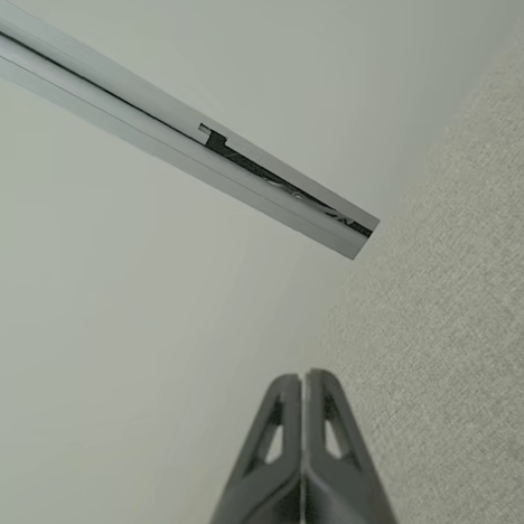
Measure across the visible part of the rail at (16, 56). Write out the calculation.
True size ≈ 7.1 cm
Edge pixels: (6, 78), (36, 19)
Apparent size = √((36 - 6)² + (78 - 19)²) = 66 px
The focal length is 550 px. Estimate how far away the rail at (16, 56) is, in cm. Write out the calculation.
Distance = focal length · true size / apparent size = 550 · 7.1 / 66 = 59.2 cm
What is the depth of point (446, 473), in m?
0.22
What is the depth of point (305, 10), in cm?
59.7
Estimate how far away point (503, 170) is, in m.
0.28
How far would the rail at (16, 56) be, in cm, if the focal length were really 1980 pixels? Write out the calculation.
Distance = focal length · true size / apparent size = 1980 · 7.1 / 66 = 213.0 cm
